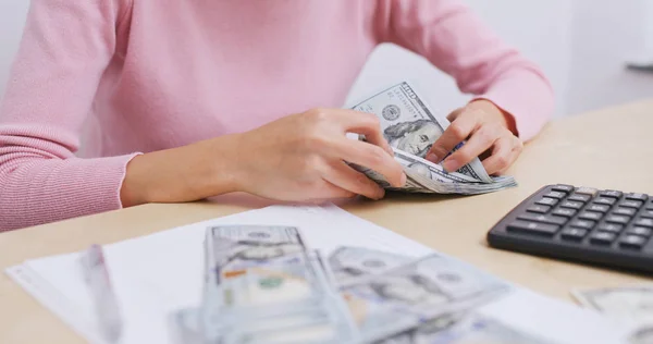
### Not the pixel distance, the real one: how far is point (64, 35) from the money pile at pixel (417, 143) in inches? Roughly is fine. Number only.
13

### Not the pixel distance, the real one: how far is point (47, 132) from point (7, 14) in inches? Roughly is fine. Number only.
13

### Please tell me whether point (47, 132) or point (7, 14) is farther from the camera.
point (7, 14)

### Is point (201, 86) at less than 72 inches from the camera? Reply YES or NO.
YES

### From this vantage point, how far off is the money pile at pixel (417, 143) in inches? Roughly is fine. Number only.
34

